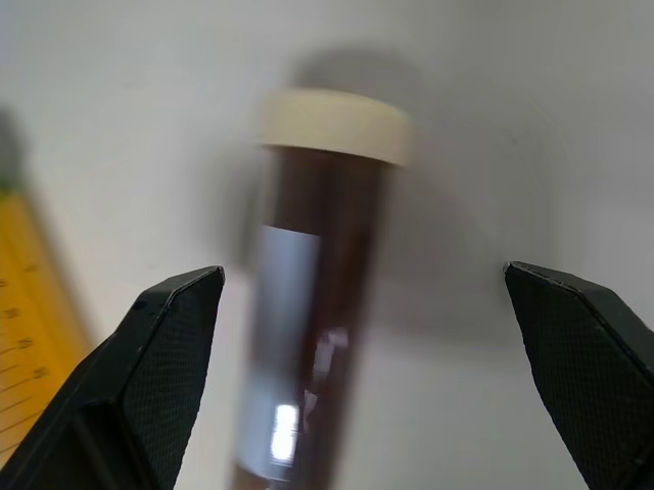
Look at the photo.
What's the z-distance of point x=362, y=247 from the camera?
The depth is 95 mm.
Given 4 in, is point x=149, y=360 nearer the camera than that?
yes
